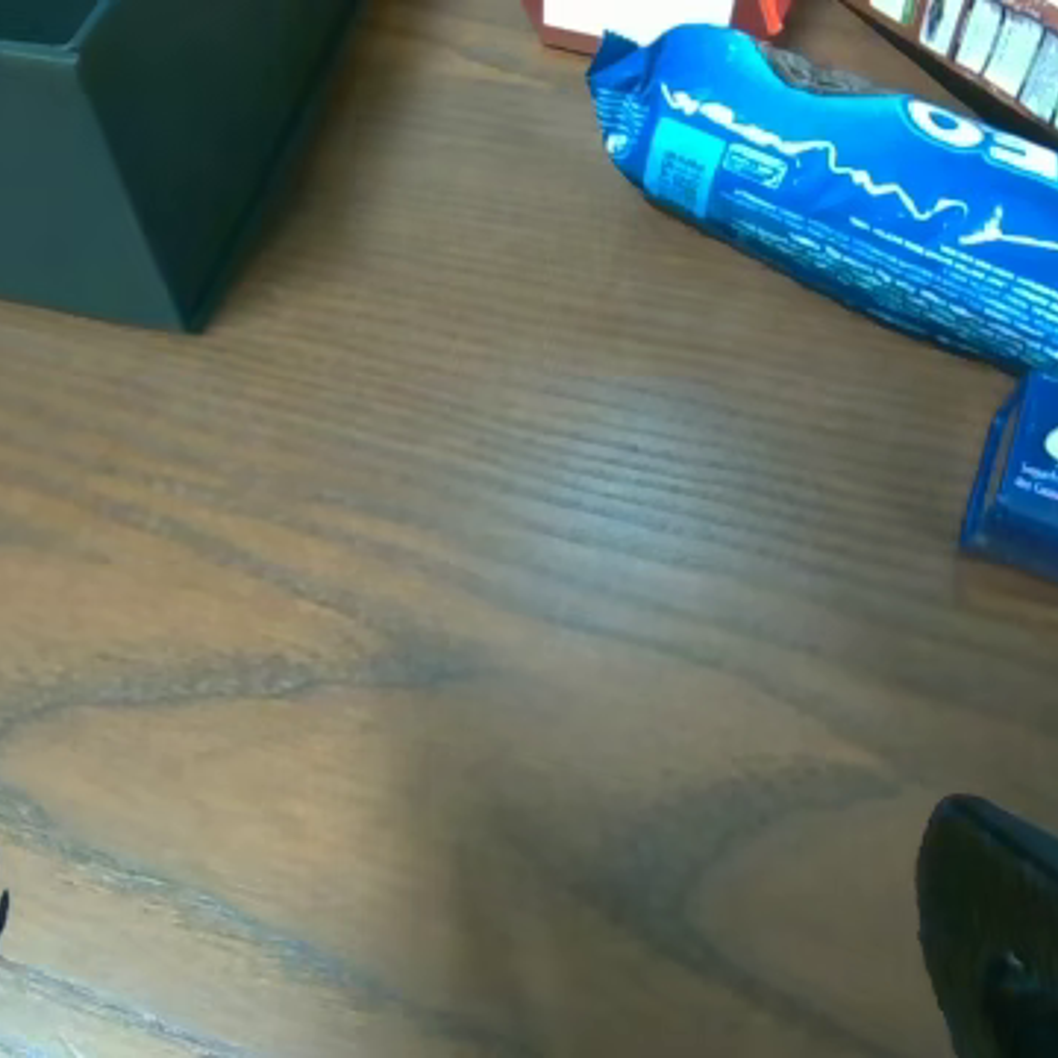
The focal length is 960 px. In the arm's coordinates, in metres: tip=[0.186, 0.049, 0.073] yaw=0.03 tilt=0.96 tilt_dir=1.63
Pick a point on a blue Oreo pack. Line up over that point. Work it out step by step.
Blue Oreo pack: at (953, 204)
Where the gripper would land: (466, 965)
Gap right in the image: about 0.106 m
Gap up in the image: about 0.143 m
Image right, in the arm's axes = (cos(yaw), sin(yaw)) = (cos(0.03), sin(0.03)) = (1.000, 0.030)
Image up, in the arm's axes = (-sin(yaw), cos(yaw)) = (-0.030, 1.000)
Move = gap right * image right + gap up * image up = 0.106 * (1.000, 0.030) + 0.143 * (-0.030, 1.000) = (0.102, 0.146) m
Target = tip + move = (0.186, 0.049) + (0.102, 0.146) = (0.288, 0.195) m
Distance to move = sqrt(0.102^2 + 0.146^2) = 0.178 m
Lined up before moving (within 0.02 m)? 0.178 >= 0.02, so no
